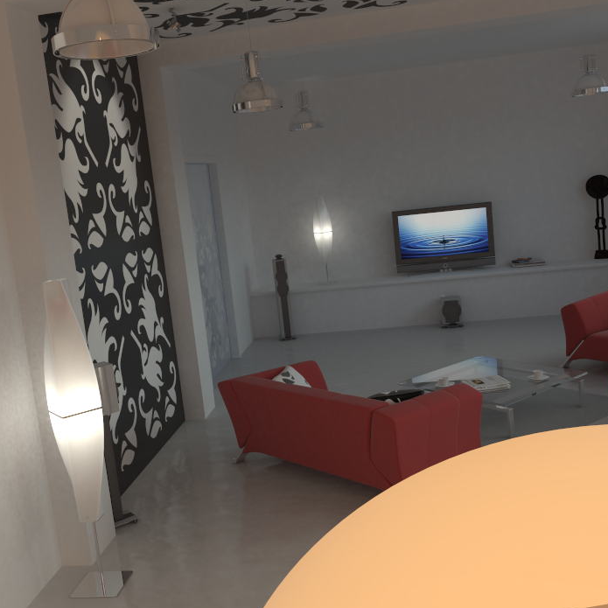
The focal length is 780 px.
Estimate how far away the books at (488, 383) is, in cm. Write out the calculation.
Edges: (460, 381), (510, 386)
Actual size ≈ 42.5 cm
Size in pixels = √((510 − 460)² + (386 − 381)²) = 50 px
Depth = focal length × actual size / size in pixels = 780 × 42.5 / 50 = 663.0 cm
